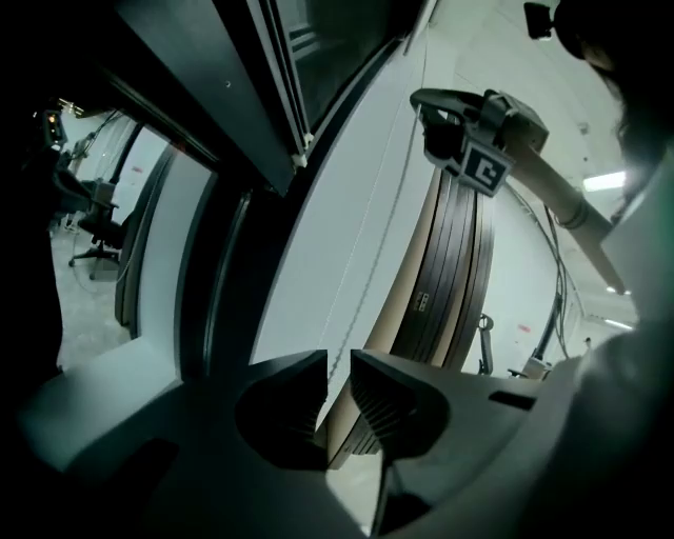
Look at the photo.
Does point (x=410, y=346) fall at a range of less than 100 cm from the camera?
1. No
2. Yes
2.
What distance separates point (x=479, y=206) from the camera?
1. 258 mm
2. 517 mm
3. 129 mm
2.
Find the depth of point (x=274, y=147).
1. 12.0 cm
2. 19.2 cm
2.
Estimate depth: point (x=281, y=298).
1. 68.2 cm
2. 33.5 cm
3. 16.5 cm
2.
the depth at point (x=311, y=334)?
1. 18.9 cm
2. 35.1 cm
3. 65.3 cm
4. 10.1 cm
2.
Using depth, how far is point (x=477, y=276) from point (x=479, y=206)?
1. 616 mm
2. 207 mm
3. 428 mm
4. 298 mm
4.
